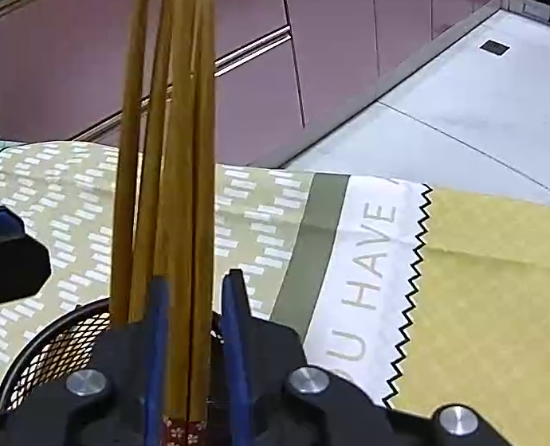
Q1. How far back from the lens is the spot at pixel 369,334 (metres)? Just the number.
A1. 0.246

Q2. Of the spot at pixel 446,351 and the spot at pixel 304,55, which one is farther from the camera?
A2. spot at pixel 304,55

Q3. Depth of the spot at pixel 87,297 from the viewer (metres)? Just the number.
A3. 0.283

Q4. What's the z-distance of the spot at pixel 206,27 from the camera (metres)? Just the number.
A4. 0.135

